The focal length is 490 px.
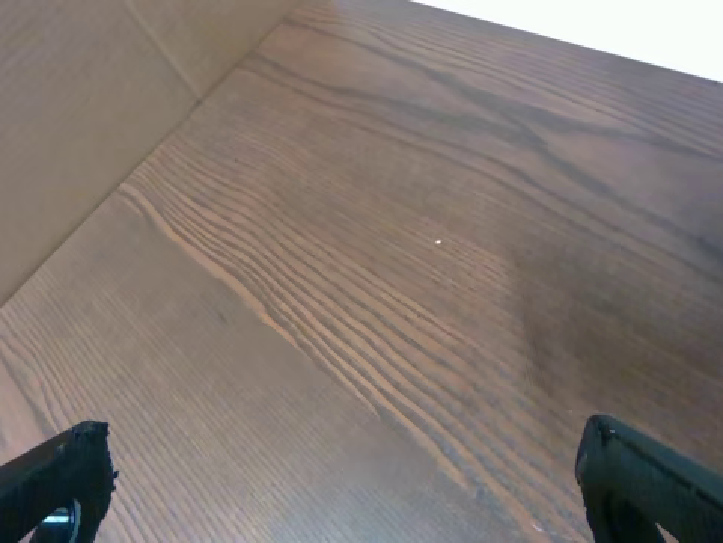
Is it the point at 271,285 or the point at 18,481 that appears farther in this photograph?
the point at 271,285

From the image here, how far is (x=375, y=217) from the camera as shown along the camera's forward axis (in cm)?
40.6

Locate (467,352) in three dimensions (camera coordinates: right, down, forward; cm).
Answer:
(7.1, 5.5, 33.6)

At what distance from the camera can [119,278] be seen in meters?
0.451

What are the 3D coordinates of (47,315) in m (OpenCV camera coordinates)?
(-0.304, 0.043, 0.455)

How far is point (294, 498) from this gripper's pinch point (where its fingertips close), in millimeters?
257

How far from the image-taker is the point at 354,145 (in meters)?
0.448

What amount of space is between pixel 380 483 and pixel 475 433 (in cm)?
6.8

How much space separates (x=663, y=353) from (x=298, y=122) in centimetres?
36.1

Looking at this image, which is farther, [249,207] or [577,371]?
[249,207]

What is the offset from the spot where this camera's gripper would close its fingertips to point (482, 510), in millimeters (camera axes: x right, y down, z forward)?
(77, 107, 196)

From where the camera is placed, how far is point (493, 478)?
0.297 metres

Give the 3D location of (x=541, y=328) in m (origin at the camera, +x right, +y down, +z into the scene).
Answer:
(0.119, 0.037, 0.331)

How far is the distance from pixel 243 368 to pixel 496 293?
197mm

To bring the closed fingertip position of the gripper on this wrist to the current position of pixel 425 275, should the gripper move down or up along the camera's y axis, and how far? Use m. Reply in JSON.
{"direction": "up", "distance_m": 0.031}

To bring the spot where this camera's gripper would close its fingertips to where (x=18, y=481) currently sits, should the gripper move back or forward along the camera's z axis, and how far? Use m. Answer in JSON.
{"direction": "back", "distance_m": 0.027}

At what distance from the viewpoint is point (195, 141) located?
51.3 cm

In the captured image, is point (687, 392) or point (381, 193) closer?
point (687, 392)

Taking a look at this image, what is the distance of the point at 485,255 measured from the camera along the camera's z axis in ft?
1.196

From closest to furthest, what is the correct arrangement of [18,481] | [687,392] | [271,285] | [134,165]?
[18,481]
[687,392]
[271,285]
[134,165]

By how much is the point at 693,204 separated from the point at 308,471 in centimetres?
31.8

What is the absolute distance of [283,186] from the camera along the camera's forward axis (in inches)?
17.69

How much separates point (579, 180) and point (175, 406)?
1.159ft

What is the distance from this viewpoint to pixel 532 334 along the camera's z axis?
12.99 inches

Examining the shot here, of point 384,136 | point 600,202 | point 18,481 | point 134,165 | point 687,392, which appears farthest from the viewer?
point 134,165

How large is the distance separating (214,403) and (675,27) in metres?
0.470

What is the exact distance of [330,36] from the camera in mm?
530
